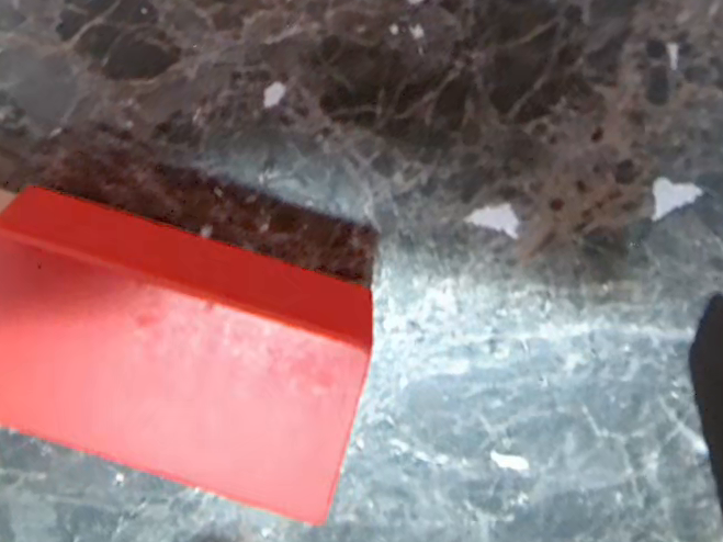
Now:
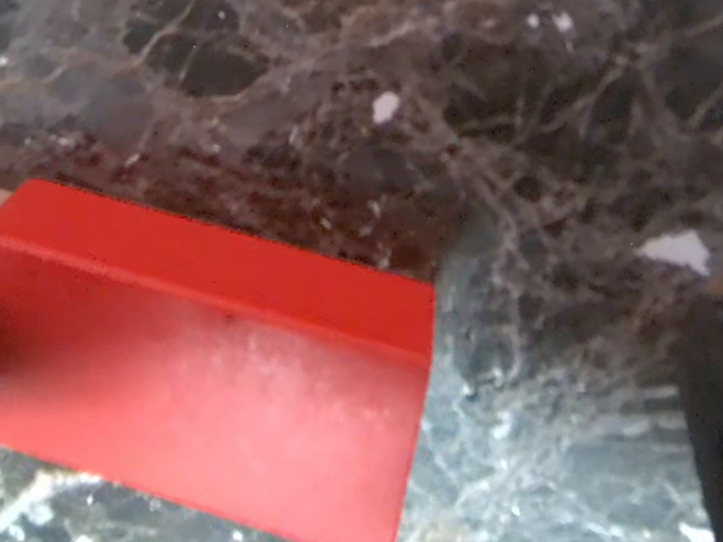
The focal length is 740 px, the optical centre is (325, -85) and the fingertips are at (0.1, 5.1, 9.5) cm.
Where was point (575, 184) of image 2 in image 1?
[420, 163]
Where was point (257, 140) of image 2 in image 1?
[165, 119]
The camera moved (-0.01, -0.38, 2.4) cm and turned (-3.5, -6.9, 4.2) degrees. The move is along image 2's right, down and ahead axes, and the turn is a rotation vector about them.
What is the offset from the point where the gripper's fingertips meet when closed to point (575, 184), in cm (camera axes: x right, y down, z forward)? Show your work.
Same point in image 1: (420, 163)
Lens distortion: small
Without the rotation = (420, 163) rotated by (3.5, 6.9, -4.2) degrees = (526, 108)
Parallax in y = 108 - 184 = -76 px
Pixels from centre = 108 - (-85) = 193 px
Depth = (focal length × move down - pixels from centre × move ahead) / parallax = (740 × (-0.38) - 193 × 2.4) / (-76) = (-281.2 - 463.2) / (-76) = -744.4 / (-76) = 9.8 cm
Right of the camera ≈ 3.3 cm
Down from the camera ≈ 3.3 cm
From the fingertips = (right, down, depth) - fingertips = (3.3, 3.3, 9.8) - (0.1, 5.1, 9.5) = (3.2, -1.8, 0.3) cm
Would closing now pinch that exact spot? maybe
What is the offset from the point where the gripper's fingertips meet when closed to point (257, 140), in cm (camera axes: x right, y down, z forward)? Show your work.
Same point in image 1: (165, 119)
Lens distortion: small
Without the rotation = (165, 119) rotated by (3.5, 6.9, -4.2) degrees = (271, 76)
Parallax in y = 76 - 140 = -64 px
Pixels from centre = 76 - (-85) = 161 px
Depth = (focal length × move down - pixels from centre × move ahead) / parallax = (740 × (-0.38) - 161 × 2.4) / (-64) = (-281.2 - 386.4) / (-64) = -667.6 / (-64) = 10.4 cm
Right of the camera ≈ -1.0 cm
Down from the camera ≈ 3.0 cm
From the fingertips = (right, down, depth) - fingertips = (-1.0, 3.0, 10.4) - (0.1, 5.1, 9.5) = (-1.1, -2.1, 0.9) cm
Would closing now pinch that exact spot? no
